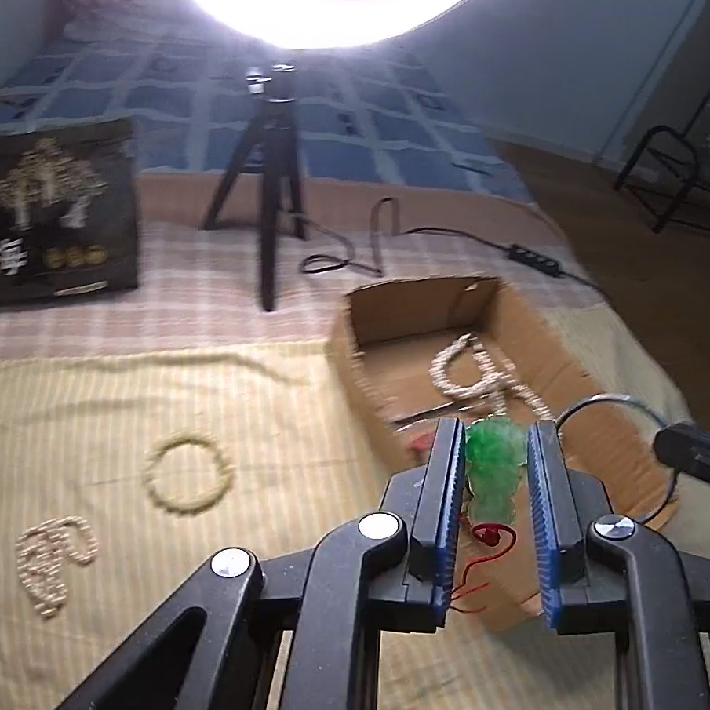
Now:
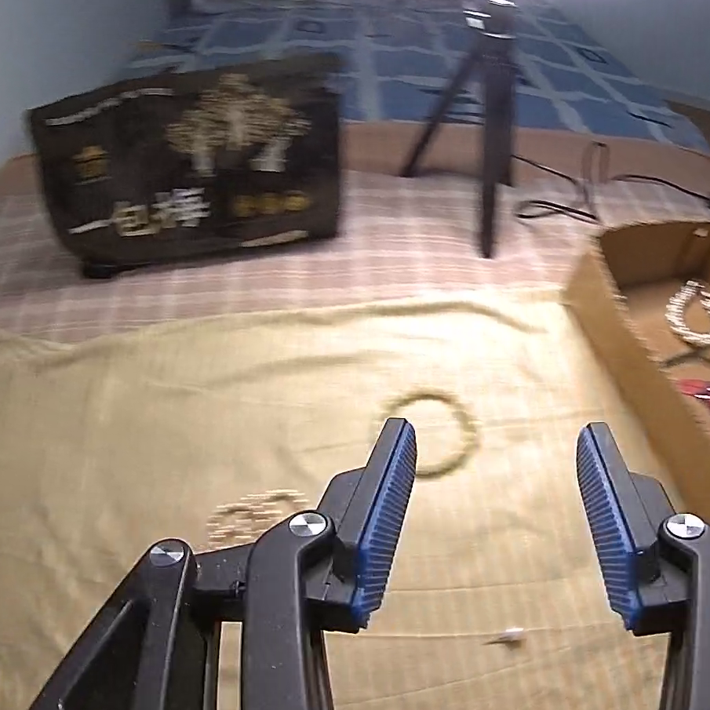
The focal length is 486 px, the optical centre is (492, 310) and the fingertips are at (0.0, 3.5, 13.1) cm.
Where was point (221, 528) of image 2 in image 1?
[26, 548]
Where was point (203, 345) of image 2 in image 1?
[19, 385]
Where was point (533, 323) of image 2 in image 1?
[293, 375]
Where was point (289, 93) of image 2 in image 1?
[91, 157]
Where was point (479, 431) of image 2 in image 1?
[234, 474]
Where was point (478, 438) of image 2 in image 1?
[233, 481]
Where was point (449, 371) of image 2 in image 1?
[213, 418]
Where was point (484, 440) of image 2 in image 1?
[237, 483]
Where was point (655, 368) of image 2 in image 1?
[383, 424]
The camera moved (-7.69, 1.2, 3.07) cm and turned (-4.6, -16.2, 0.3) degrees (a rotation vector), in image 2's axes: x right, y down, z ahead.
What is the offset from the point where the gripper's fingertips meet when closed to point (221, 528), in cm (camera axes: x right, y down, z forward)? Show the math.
In image 1: (26, 548)
Lens distortion: too large to triangulate
Depth by eye ≈ 20.8 cm
Right of the camera ≈ -14.3 cm
Down from the camera ≈ 11.5 cm
From the fingertips = (right, down, depth) − fingertips = (-14.3, 11.5, 20.8) − (0.0, 3.5, 13.1) = (-14.3, 8.0, 7.7) cm
Between the fingers? no
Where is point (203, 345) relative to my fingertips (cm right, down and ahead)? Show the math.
In image 1: (19, 385)
Lens distortion: too large to triangulate
Depth by eye ≈ 27.5 cm
Right of the camera ≈ -18.8 cm
Down from the camera ≈ 2.3 cm
From the fingertips = (right, down, depth) − fingertips = (-18.8, 2.3, 27.5) − (0.0, 3.5, 13.1) = (-18.8, -1.2, 14.4) cm
Between the fingers? no
